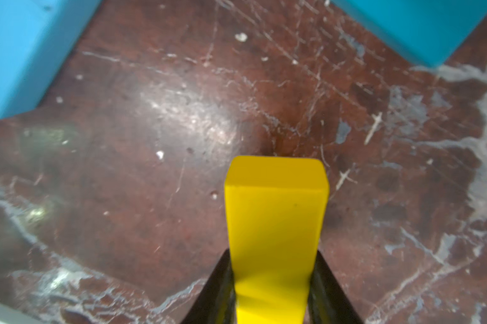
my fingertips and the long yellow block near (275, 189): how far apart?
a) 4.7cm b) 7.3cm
a)
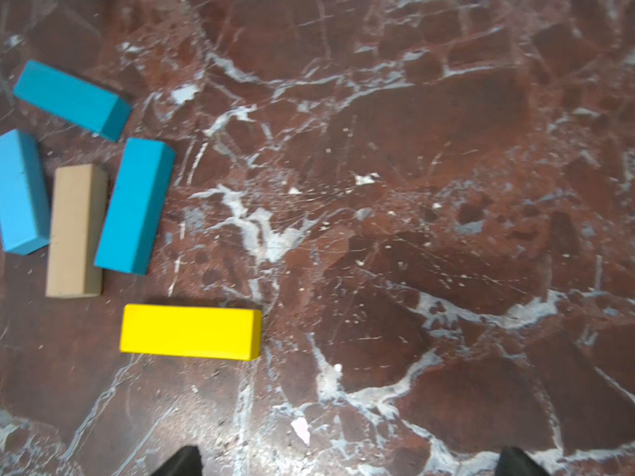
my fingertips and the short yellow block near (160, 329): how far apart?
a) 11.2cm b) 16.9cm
b)
